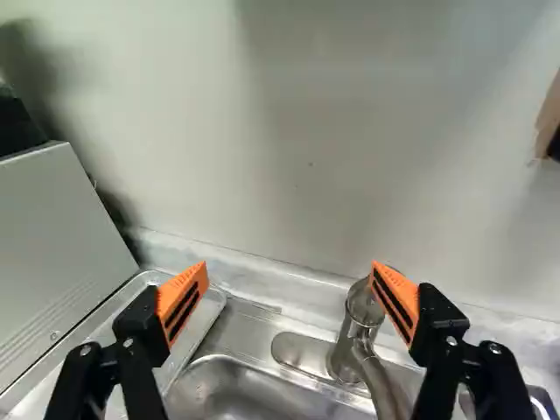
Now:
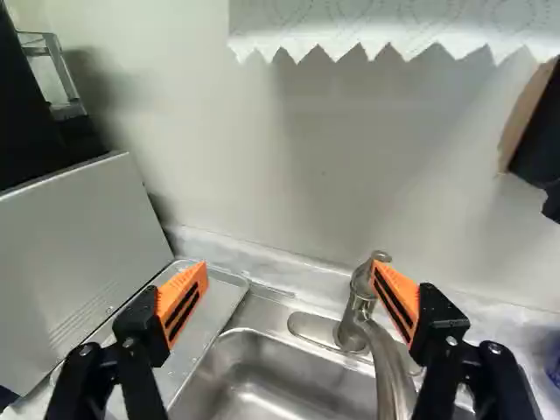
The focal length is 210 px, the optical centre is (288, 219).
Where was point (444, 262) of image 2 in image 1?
[458, 272]
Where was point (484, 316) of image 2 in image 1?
[503, 334]
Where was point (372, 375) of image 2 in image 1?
[370, 411]
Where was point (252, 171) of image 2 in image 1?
[223, 163]
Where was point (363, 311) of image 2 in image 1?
[362, 340]
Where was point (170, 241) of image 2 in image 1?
[132, 249]
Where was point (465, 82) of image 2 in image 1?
[495, 35]
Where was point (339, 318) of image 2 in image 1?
[334, 340]
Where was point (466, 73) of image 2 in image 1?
[498, 22]
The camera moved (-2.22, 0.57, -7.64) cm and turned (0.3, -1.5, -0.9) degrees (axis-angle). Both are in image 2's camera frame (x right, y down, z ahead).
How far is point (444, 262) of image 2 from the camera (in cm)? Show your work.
In image 1: (458, 272)
Lens distortion: small
With the camera's turn undone = (458, 272) rotated by (-0.3, 1.5, 0.9) degrees = (467, 277)
Parallax in x = 467 - 444 = 23 px
Pixels from centre = 467 - 288 = 179 px
Depth = (focal length × move right - pixels from centre × move ahead) / parallax = (210 × (-2.22) - 179 × (-7.64)) / 23 = (-466.2 - (-1367.56)) / 23 = 901.36 / 23 = 39.2 cm
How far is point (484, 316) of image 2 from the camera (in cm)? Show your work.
In image 1: (503, 334)
Lens distortion: too large to triangulate
Estimated depth ≈ 38.0 cm
